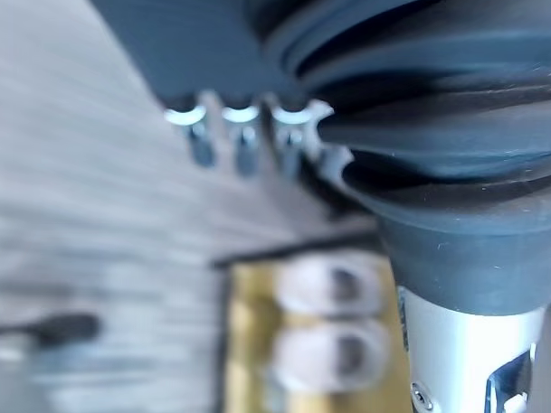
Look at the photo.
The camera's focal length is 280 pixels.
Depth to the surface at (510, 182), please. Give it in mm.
Approx. 76 mm
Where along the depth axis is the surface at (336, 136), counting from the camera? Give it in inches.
Approx. 3.4 in
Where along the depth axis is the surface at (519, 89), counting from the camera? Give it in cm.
Approx. 6.3 cm
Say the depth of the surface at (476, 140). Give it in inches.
Approx. 2.5 in
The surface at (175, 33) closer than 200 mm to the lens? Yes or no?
Yes
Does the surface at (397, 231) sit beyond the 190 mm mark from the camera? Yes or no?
No
